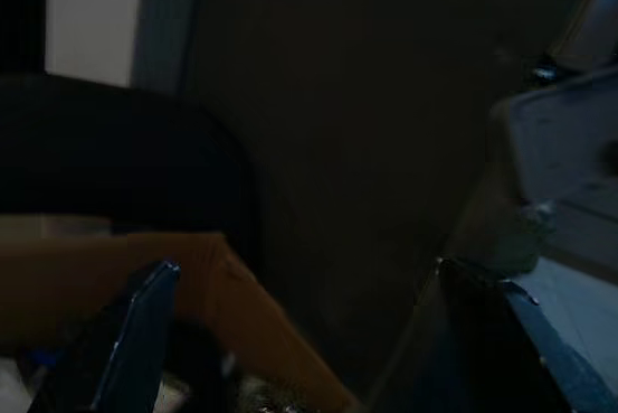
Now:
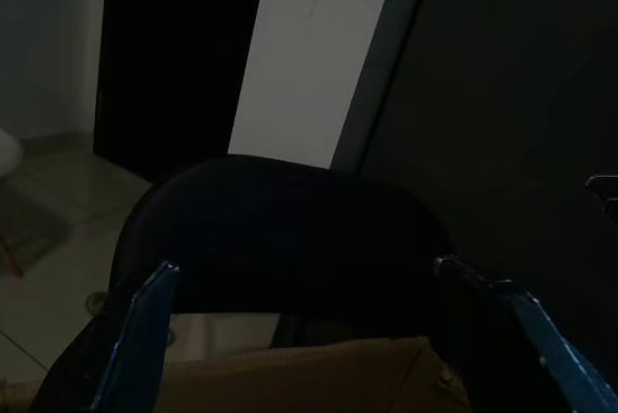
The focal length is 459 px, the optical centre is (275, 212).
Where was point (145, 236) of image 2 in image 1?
out of view
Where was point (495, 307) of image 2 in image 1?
on the gripper
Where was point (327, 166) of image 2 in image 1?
[126, 84]
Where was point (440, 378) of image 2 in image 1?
[224, 260]
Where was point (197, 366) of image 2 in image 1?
out of view
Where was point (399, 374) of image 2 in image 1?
[199, 264]
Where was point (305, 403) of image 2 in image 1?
[103, 288]
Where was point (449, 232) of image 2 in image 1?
[251, 145]
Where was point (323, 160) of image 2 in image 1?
[120, 81]
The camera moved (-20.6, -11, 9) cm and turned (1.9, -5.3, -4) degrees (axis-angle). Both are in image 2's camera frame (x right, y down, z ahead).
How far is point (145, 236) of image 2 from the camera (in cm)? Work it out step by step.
Match in image 1: out of view, so can't triangulate
Estimated depth ≈ 48.4 cm
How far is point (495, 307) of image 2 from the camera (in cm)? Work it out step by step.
Match in image 1: it moves with the camera, so can't triangulate
Estimated depth ≈ 8.2 cm
